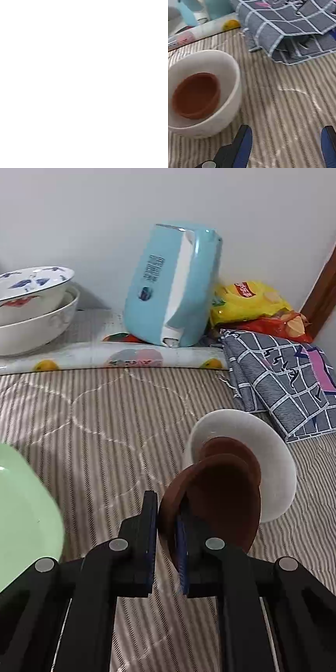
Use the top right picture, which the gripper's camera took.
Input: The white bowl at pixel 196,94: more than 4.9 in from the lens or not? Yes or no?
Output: yes
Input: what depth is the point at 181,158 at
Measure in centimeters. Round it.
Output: roughly 23 cm
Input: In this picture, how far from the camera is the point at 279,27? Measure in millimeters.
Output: roughly 257 mm
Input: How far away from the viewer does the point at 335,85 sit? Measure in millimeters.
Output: roughly 245 mm
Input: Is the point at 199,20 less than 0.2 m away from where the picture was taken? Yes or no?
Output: no
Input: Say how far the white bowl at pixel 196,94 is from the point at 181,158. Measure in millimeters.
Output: roughly 89 mm
